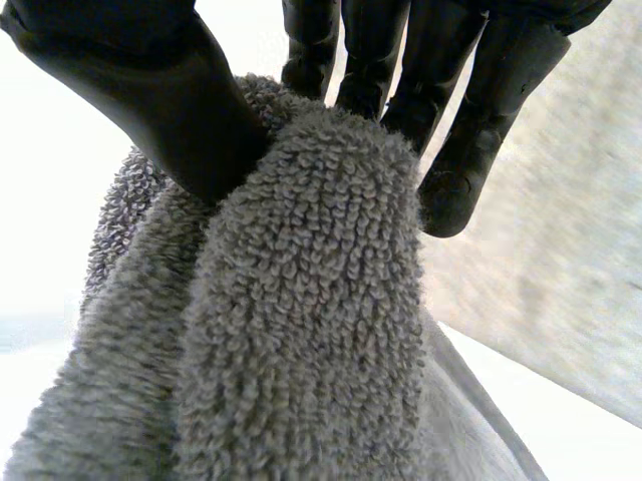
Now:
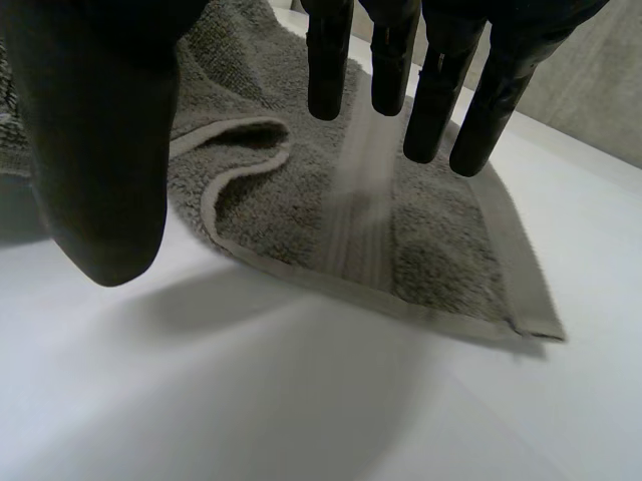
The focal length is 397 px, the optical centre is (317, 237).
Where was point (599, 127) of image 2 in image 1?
[532, 352]
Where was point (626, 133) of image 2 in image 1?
[556, 360]
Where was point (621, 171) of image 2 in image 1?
[562, 405]
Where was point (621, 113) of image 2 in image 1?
[548, 341]
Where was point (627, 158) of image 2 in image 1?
[563, 383]
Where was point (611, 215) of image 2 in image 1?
out of view
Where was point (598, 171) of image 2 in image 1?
[543, 412]
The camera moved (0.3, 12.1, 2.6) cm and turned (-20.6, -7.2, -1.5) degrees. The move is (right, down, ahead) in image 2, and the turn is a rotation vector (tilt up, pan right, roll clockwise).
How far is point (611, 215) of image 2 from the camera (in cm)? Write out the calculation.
Same point in image 1: out of view, so can't triangulate
Estimated depth: about 34.8 cm
